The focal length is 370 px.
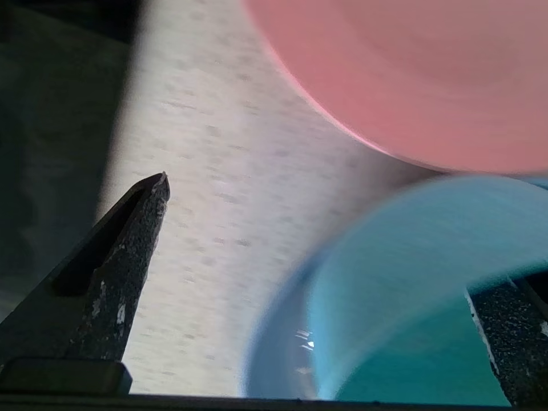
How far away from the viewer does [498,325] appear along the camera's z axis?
3.46 inches

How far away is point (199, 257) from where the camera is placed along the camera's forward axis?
16.9cm

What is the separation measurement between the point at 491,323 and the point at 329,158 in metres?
0.088

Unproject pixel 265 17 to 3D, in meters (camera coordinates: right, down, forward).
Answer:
(-0.003, -0.073, 0.144)

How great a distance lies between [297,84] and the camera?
14.6 cm

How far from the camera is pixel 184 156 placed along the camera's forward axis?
0.159 m

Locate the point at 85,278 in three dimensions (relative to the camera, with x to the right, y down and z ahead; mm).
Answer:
(-41, 16, 80)

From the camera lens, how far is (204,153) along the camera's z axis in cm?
15.8

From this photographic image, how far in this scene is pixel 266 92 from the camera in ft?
0.498

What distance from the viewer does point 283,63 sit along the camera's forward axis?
0.477 feet

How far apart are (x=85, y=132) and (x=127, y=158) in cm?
2.0

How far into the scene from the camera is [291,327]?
18.5cm

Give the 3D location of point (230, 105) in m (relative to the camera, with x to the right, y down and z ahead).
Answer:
(-0.018, -0.041, 0.154)

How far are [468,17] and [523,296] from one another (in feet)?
0.388

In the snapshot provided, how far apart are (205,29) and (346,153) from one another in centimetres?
7.7

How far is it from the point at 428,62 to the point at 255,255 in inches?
4.30

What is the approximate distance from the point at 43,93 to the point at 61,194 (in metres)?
0.043

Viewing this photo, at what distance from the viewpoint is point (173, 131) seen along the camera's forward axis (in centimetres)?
15.6
